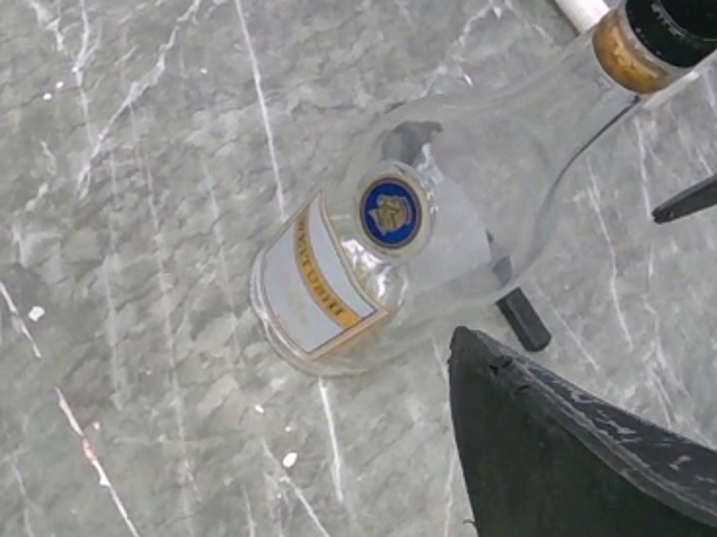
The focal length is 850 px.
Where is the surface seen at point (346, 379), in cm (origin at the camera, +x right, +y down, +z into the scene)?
(-0.8, 5.8, 45.0)

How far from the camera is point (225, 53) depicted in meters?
0.49

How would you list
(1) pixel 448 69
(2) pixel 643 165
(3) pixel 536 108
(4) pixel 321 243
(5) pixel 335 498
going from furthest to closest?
1. (2) pixel 643 165
2. (1) pixel 448 69
3. (5) pixel 335 498
4. (4) pixel 321 243
5. (3) pixel 536 108

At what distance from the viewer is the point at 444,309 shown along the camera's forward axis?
0.34m

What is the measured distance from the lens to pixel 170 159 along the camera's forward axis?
0.45m

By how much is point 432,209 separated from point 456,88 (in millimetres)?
272

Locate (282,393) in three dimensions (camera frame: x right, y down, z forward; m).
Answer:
(-0.040, 0.063, 0.429)

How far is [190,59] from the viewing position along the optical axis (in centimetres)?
48.0

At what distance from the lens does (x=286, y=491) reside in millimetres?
412

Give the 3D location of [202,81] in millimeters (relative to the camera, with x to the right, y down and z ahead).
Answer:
(-91, -109, 478)

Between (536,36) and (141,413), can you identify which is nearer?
(141,413)

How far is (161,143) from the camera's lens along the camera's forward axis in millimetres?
450

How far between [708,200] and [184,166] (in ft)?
0.89

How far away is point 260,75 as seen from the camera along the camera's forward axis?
1.636 feet

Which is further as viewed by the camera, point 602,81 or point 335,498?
point 335,498

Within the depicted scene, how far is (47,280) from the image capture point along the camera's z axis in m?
0.39

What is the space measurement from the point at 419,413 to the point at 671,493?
0.39 m

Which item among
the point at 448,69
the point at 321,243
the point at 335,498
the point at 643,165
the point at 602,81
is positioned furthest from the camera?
the point at 643,165

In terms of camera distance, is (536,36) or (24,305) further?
(536,36)

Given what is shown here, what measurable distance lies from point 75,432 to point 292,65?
0.848 feet

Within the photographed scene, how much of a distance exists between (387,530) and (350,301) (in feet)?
0.47

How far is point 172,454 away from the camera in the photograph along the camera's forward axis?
0.39 m

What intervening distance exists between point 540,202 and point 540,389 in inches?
8.31
